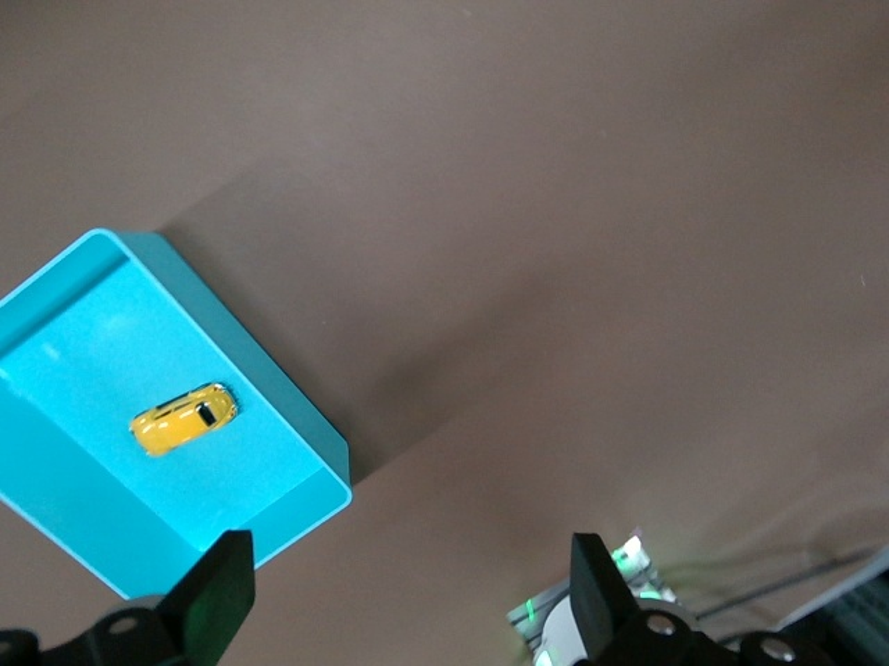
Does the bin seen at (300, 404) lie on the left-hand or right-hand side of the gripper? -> Should be left.
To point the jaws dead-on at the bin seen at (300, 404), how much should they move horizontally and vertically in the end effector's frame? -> The gripper should go 14.1 centimetres to the left and 3.8 centimetres down.
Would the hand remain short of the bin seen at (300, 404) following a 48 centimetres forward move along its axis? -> nope
